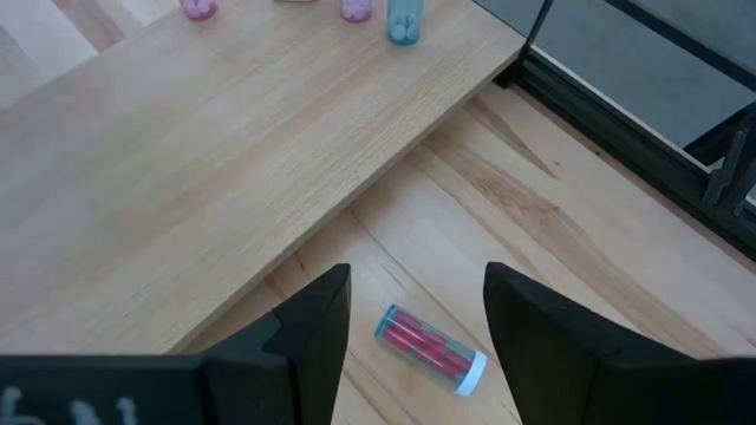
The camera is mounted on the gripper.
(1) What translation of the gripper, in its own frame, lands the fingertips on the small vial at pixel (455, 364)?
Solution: 1.2 inches right; 3.9 inches down; 3.0 inches forward
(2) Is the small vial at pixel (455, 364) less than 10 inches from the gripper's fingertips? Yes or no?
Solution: yes
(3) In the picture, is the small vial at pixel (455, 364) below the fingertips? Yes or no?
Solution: yes
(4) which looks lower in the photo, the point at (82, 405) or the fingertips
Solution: the point at (82, 405)
